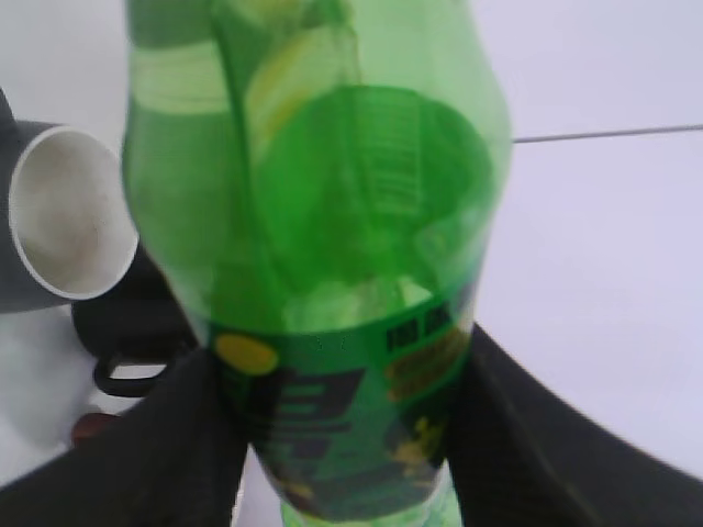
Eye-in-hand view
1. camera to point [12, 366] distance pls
~237 millimeters
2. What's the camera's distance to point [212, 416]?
~90 millimeters
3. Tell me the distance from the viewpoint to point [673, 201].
~415 millimeters
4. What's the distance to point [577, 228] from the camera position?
~409 millimeters
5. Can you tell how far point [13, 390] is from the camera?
~237 millimeters
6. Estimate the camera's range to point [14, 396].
~237 millimeters
